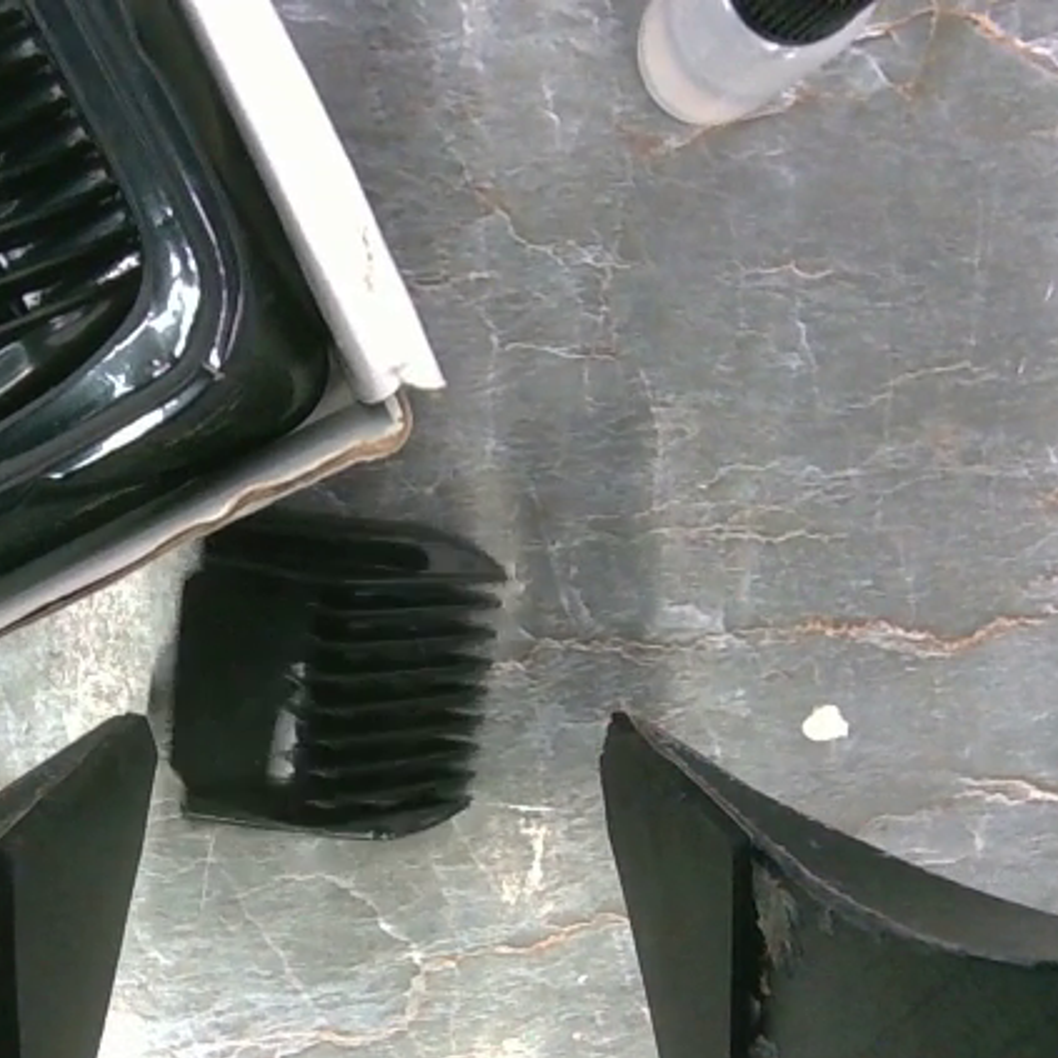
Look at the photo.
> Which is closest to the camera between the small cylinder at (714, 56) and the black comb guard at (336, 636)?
small cylinder
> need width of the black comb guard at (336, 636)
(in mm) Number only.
48
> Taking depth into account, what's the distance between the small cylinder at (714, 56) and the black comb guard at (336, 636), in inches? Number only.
3.5
